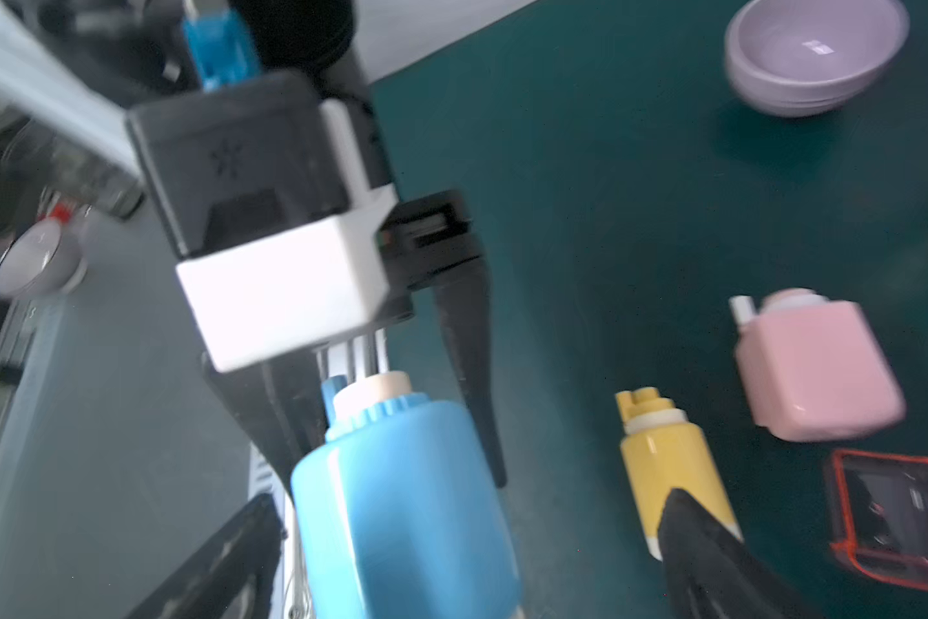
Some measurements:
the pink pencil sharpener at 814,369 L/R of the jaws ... right
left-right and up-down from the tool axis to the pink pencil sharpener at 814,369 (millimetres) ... 196 right; 68 down
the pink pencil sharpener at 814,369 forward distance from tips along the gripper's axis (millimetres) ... 135
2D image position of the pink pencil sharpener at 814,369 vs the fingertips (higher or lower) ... higher
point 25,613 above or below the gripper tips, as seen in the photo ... below
